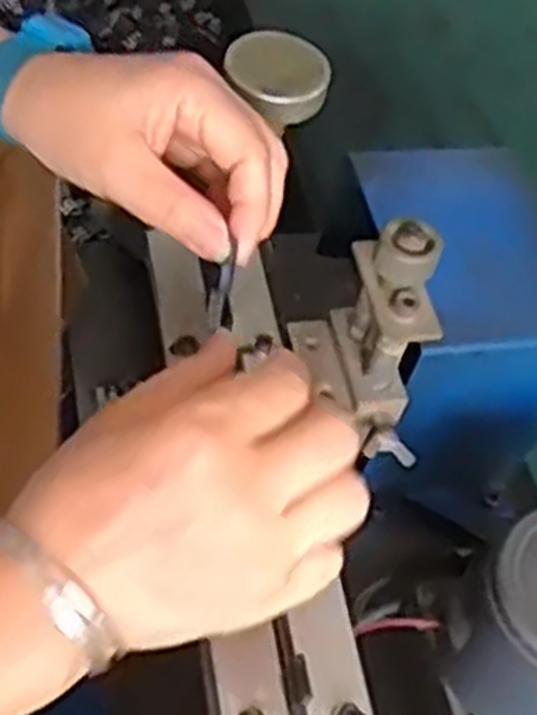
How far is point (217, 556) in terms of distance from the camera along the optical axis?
0.34 meters

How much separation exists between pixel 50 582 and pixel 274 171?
0.20 meters

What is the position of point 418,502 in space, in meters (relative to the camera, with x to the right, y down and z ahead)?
(0.082, 0.081, 0.607)

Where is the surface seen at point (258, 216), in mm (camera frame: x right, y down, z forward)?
(-4, -57, 426)

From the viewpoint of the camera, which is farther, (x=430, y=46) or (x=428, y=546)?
(x=430, y=46)

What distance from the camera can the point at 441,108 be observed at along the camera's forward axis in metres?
1.14

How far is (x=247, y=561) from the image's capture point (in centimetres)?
34.3

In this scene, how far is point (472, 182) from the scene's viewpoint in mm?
568

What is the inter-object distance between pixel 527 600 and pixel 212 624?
159 millimetres

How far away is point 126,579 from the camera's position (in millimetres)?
336

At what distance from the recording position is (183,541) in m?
0.33

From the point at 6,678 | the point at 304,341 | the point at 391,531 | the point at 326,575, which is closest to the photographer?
the point at 6,678

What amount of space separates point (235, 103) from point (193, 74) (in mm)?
21

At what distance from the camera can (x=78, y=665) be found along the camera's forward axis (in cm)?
34.1

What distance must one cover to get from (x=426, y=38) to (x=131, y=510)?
3.446ft

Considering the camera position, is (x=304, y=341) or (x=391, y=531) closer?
(x=304, y=341)

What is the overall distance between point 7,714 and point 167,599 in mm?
62

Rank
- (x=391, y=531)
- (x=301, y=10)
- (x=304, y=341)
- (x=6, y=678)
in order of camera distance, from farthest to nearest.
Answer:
(x=301, y=10) → (x=391, y=531) → (x=304, y=341) → (x=6, y=678)

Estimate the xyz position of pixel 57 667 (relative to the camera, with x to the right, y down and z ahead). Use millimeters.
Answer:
(-68, 99, 336)

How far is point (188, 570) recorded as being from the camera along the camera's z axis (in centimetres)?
33.7

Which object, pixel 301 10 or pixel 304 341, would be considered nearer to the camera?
pixel 304 341

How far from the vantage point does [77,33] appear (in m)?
0.46

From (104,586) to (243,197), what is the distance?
167 millimetres
